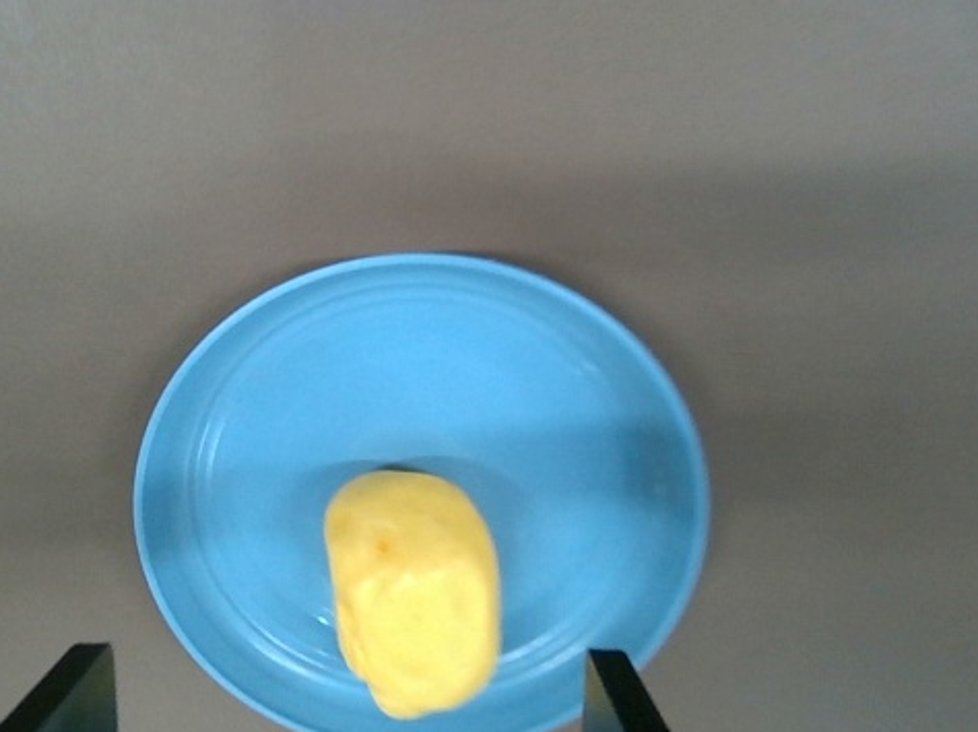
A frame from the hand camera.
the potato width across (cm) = 5.5
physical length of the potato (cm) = 8.3
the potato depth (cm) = 25.9
